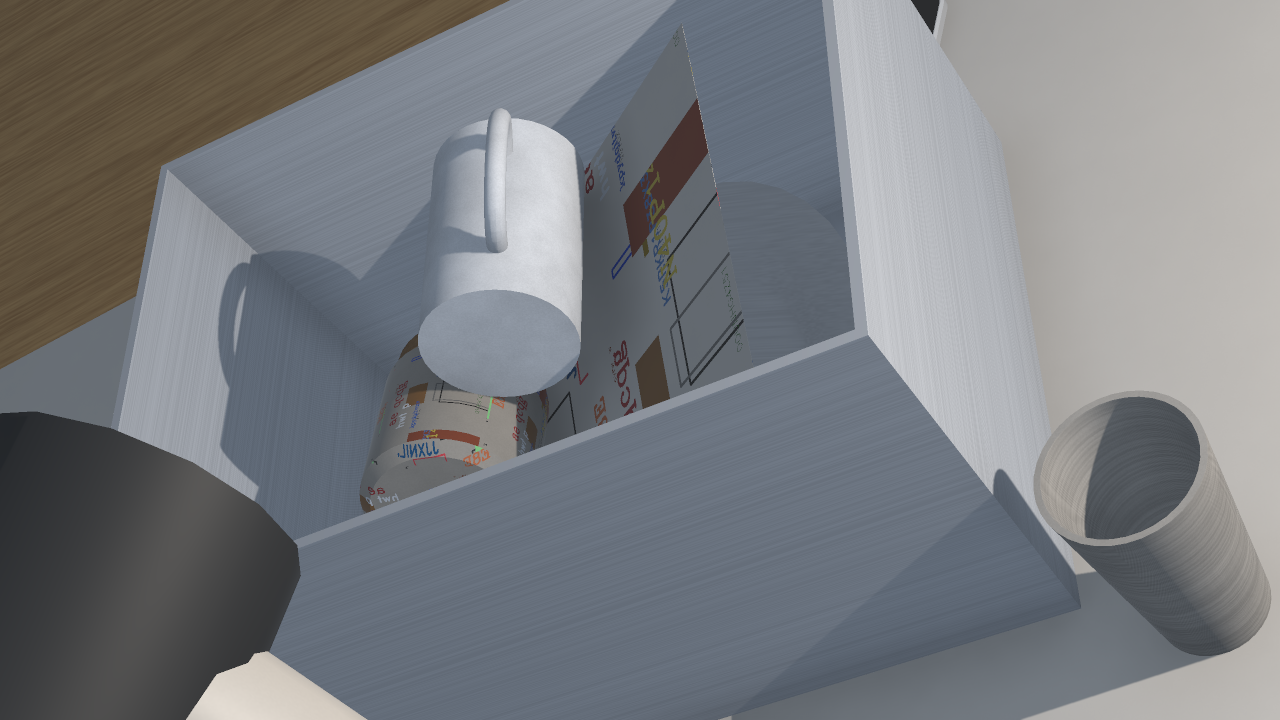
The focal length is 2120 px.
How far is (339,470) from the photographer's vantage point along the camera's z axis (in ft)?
3.93

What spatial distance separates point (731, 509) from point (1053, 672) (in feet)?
0.56

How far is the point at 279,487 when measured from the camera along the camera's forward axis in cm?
113.8

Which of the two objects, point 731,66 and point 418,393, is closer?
point 418,393

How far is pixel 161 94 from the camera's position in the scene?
10.257 ft

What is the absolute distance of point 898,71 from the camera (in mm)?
994

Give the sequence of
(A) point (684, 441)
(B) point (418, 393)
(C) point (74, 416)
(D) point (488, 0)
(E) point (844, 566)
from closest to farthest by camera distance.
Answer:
(A) point (684, 441)
(E) point (844, 566)
(B) point (418, 393)
(C) point (74, 416)
(D) point (488, 0)

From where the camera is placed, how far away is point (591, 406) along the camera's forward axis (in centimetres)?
103.9

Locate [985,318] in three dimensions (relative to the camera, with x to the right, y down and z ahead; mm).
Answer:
(160, -19, 979)

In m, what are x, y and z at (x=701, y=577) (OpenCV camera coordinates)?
(0.027, 0.096, 0.930)

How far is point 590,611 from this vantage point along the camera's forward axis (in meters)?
0.95

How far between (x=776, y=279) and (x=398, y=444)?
20.4 cm

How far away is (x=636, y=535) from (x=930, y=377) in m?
0.14

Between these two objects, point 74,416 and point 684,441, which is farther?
point 74,416

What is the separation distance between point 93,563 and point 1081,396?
2.168 ft

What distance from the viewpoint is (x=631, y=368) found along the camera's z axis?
100.2 cm

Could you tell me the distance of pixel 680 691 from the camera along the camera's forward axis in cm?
100.3

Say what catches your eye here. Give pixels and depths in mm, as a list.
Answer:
- cup (1133, 488): 898 mm
